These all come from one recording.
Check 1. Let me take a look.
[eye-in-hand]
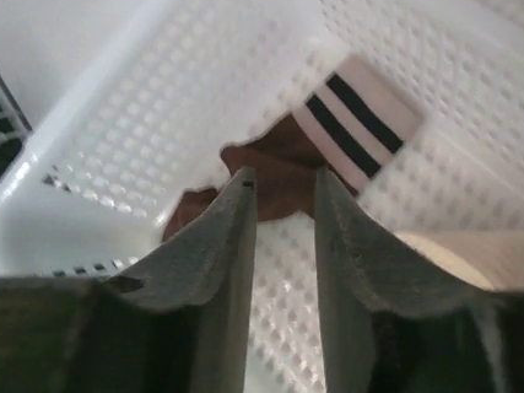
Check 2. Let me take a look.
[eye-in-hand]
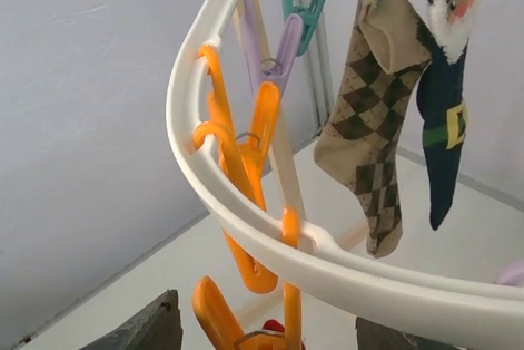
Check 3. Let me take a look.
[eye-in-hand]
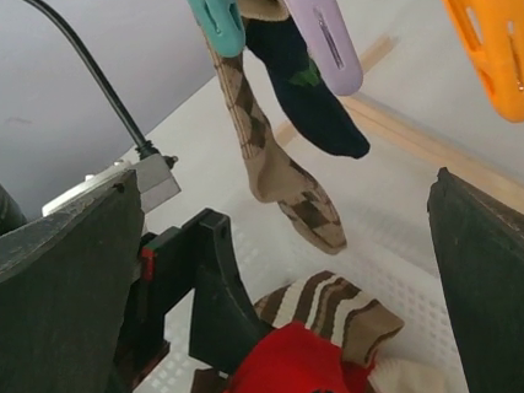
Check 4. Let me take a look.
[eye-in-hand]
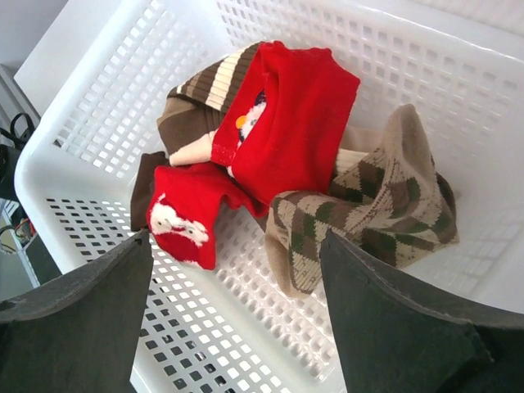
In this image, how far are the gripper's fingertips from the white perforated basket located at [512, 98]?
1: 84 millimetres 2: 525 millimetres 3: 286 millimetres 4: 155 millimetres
4

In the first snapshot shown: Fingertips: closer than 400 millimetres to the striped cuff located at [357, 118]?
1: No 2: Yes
2

